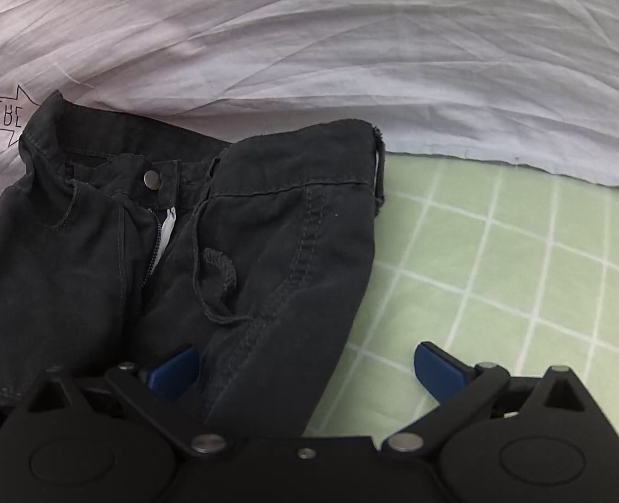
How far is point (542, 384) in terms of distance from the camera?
0.219 feet

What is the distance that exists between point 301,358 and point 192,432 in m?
0.066

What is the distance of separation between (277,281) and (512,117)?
0.171 m

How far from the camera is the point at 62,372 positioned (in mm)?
71

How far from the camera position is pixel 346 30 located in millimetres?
162

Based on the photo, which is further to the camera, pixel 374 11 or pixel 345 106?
pixel 345 106

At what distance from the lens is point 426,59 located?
164mm

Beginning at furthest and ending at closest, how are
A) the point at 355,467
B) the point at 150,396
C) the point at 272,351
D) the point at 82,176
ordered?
the point at 82,176 > the point at 272,351 > the point at 150,396 > the point at 355,467

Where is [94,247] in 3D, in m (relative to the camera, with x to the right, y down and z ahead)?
(-0.118, -0.003, 0.157)

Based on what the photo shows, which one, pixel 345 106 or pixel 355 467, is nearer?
pixel 355 467

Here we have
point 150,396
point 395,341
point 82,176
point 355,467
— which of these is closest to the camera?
point 355,467

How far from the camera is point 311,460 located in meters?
0.050

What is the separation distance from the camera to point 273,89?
197mm

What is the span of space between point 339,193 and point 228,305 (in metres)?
0.075

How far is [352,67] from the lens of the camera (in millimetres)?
179

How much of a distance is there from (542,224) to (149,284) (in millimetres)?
227

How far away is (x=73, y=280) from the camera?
13.9 centimetres

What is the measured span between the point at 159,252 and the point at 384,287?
0.460 ft

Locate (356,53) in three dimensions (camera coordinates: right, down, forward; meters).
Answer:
(0.028, -0.117, 0.172)

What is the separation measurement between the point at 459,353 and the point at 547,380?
66 mm

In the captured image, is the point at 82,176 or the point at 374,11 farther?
the point at 82,176

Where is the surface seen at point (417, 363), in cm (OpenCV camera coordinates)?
(4.3, 4.5, 12.3)

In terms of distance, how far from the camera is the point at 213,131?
0.231m
